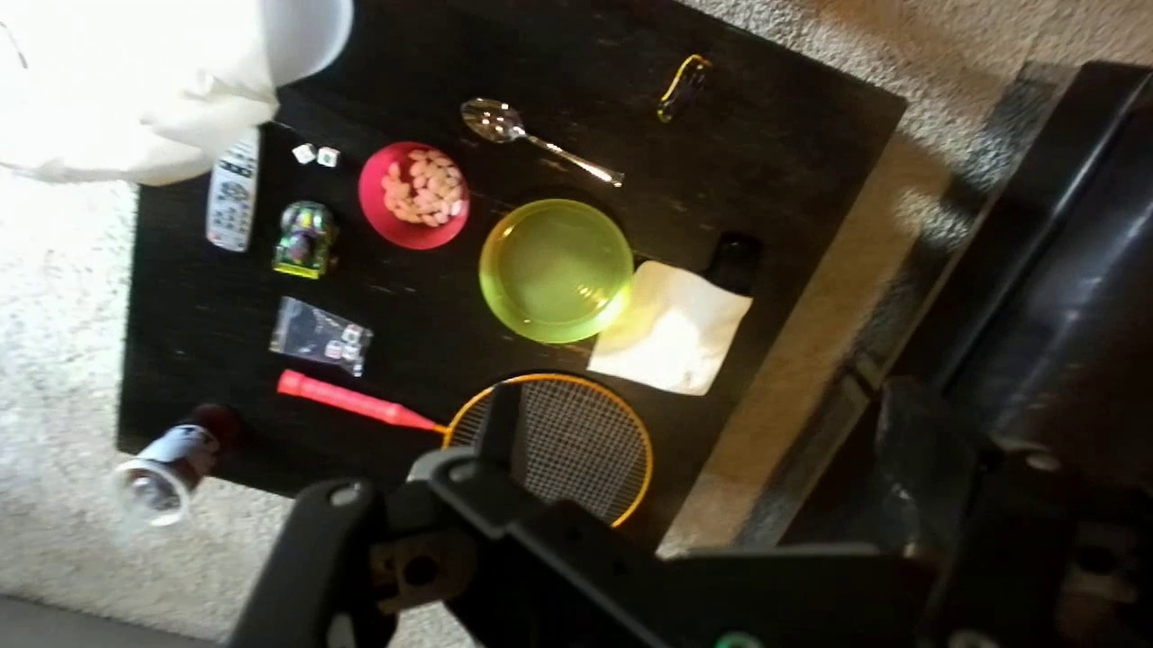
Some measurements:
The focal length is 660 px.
For my lab report, what is the width of the green bowl near [557, 271]?
=> Approx. 7.5 in.
Which is further into the scene, the badminton racket or the remote?
=> The badminton racket.
Give an estimate of the overall length of the toy car.
=> Approx. 3.5 in.
Judging by the image, how wide do you think the toy car is?
=> Approx. 2.4 in.
